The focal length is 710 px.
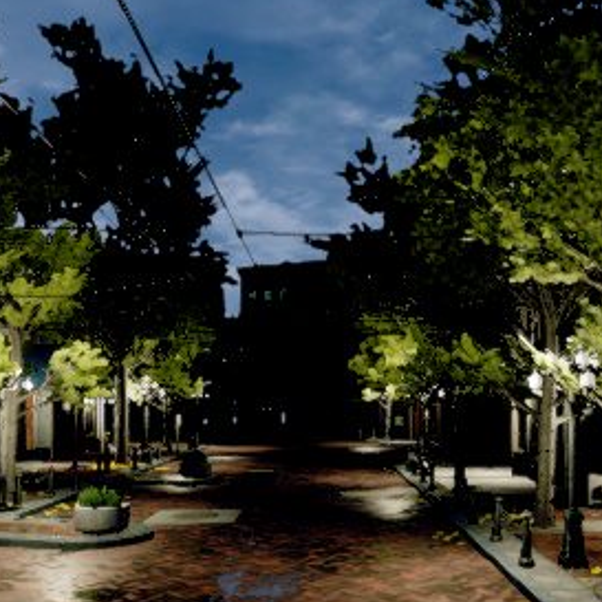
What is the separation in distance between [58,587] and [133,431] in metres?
51.9

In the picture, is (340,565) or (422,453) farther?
(422,453)

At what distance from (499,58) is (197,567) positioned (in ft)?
28.8

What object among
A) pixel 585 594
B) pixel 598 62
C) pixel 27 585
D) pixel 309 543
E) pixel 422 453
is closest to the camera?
pixel 598 62

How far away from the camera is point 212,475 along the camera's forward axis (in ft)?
86.7

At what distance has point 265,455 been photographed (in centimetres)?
3629

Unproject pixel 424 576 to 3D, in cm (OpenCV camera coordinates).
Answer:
(195, 434, 1051)

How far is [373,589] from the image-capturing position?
9.80 m

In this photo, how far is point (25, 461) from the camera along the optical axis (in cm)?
3127

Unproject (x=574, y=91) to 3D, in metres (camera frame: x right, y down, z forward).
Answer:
(3.18, -2.39, 8.23)

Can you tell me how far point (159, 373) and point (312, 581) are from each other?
2983cm

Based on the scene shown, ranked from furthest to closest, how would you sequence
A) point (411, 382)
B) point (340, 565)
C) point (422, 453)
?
point (422, 453) > point (411, 382) > point (340, 565)

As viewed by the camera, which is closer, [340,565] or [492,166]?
[492,166]

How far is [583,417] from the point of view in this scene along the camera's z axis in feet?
67.1

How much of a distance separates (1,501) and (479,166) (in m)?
13.4

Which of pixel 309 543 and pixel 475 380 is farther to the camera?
pixel 475 380

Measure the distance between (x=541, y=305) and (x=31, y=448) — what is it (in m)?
25.2

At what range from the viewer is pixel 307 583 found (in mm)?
10269

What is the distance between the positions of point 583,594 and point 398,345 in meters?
18.4

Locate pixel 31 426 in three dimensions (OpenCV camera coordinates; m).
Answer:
(-11.68, 5.67, 32.12)

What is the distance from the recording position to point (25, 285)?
18627 millimetres

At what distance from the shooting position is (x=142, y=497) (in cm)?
2030

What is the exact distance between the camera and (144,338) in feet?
95.0
